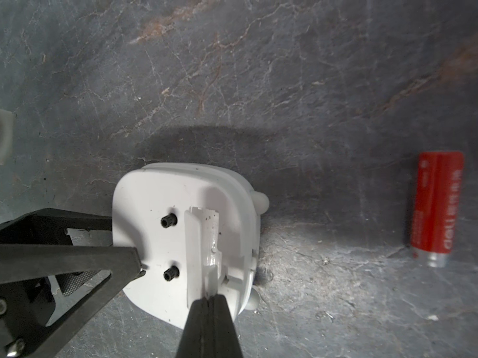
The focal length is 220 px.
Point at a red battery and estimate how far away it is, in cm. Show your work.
Position in the image: (439, 177)
Edges: (430, 265), (442, 151)
Size in pixels = sqrt((442 - 430)**2 + (265 - 151)**2) = 115 px
Real size ~ 4.8 cm
Distance from the camera = focal length * real size / size in pixels = 220 * 4.8 / 115 = 9.2 cm
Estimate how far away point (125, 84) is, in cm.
17.1
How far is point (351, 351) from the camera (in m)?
0.13
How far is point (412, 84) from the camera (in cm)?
10.1
